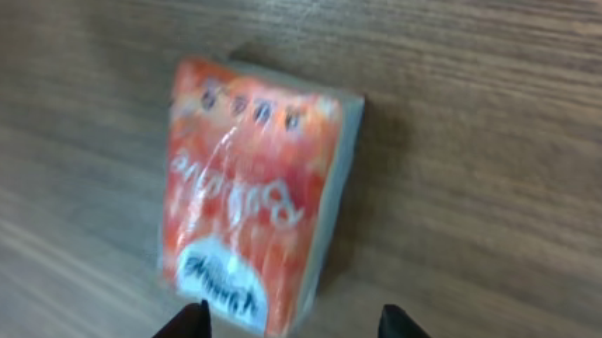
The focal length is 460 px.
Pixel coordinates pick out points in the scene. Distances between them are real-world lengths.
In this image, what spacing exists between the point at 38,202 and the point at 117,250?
0.166 feet

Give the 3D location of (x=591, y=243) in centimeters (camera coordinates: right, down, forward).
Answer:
(7.4, 1.9, 11.7)

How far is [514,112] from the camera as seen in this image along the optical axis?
0.387ft

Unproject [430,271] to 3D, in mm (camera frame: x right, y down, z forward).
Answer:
(38, 30, 137)

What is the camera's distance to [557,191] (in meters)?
0.118

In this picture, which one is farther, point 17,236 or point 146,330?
point 17,236

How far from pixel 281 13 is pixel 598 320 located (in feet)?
0.402

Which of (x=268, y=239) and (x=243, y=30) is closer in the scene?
(x=268, y=239)

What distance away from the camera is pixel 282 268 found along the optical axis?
12.5 cm

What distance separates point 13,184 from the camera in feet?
0.704

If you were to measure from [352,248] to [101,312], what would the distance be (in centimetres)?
12.9

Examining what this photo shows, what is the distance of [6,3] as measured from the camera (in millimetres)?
190

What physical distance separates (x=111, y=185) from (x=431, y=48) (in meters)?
0.135

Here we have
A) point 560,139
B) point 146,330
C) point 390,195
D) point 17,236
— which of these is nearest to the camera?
point 560,139

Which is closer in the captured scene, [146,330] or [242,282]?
[242,282]

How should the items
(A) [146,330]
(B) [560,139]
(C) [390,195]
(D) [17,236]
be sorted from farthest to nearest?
(D) [17,236], (A) [146,330], (C) [390,195], (B) [560,139]

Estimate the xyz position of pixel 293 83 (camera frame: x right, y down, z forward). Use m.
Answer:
(-0.002, -0.024, 0.128)

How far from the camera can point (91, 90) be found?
179 mm

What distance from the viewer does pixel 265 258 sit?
0.412ft

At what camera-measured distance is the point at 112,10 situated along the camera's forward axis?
0.166m

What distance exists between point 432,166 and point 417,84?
23mm

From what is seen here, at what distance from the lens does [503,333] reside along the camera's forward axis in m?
0.132

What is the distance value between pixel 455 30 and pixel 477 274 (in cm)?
6.8
